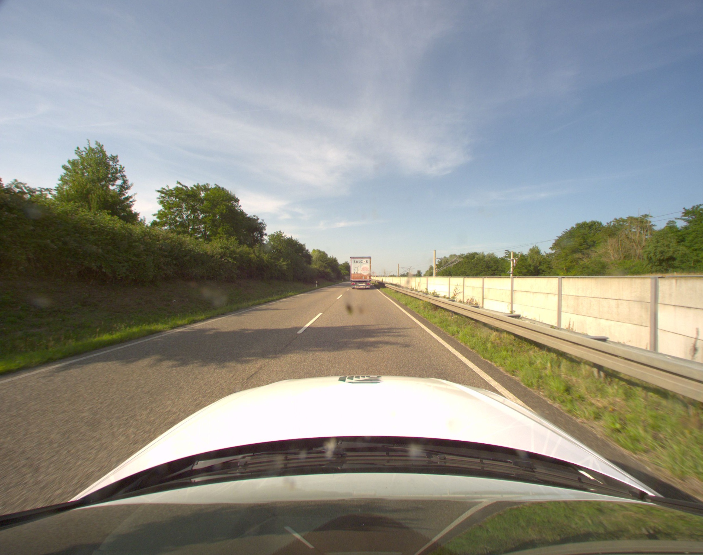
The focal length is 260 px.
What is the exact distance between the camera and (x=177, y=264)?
17069 millimetres

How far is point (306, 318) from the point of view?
9.99 metres

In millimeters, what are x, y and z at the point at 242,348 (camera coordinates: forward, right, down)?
(5876, -2534, 1611)

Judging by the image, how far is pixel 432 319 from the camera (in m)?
8.78

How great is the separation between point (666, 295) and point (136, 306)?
2123 centimetres

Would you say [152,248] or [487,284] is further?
[487,284]

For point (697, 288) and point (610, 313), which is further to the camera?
point (610, 313)

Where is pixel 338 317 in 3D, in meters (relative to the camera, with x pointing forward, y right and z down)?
(10.23, -0.71, 1.61)

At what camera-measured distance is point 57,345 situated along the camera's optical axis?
6.87m

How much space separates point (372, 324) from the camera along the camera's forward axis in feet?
28.6

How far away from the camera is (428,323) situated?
8726 mm

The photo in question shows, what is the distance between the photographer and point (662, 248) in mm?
45086

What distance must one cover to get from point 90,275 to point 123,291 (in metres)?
1.40

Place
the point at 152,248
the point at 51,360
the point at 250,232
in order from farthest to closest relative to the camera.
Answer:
the point at 250,232 → the point at 152,248 → the point at 51,360

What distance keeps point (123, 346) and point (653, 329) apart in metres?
18.2

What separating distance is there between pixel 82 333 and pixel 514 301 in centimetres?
2413

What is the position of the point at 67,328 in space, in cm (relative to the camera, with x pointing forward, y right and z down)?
(781, -859, 153)

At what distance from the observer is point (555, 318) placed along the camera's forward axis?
16234 mm

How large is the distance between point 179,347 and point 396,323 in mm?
6080

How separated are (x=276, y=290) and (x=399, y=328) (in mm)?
21614

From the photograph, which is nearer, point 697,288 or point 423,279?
point 697,288

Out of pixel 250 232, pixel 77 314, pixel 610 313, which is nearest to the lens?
pixel 77 314

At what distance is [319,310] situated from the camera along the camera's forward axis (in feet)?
41.0
